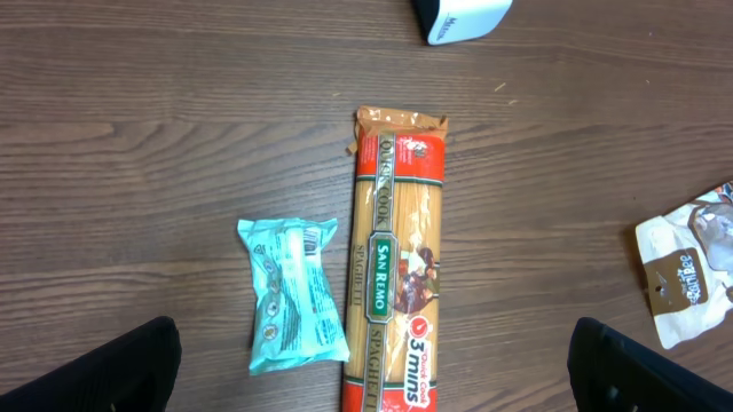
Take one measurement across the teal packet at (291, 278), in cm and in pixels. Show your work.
Physical span ≈ 12.4 cm
Edge pixels: (287, 218), (299, 365)
Span in pixels = sqrt((299 - 287)^2 + (365 - 218)^2) = 147 px
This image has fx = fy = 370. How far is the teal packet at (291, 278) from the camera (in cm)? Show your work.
Depth = focal length * physical span / span in pixels = 370 * 12.4 / 147 = 31.2 cm
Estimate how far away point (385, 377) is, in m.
0.31
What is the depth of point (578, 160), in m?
0.44
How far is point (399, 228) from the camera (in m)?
0.34
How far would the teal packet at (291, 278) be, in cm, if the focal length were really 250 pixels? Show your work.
Depth = focal length * physical span / span in pixels = 250 * 12.4 / 147 = 21.1 cm
